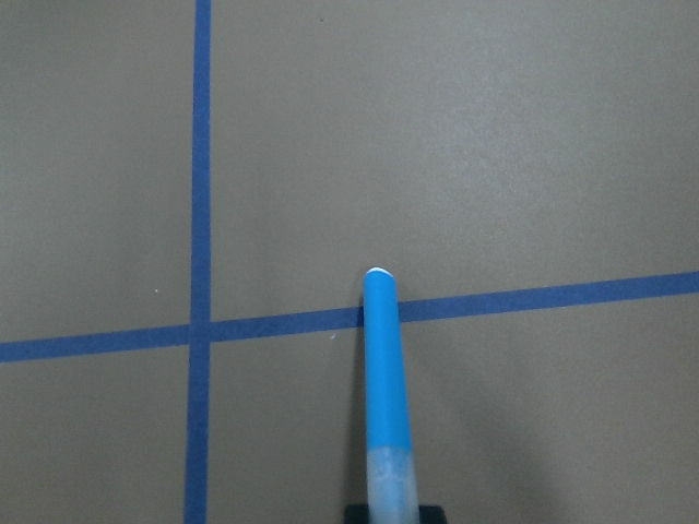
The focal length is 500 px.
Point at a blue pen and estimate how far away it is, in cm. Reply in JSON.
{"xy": [391, 486], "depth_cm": 15.8}
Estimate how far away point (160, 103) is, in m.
0.29
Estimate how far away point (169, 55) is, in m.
0.31
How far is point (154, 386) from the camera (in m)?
0.24
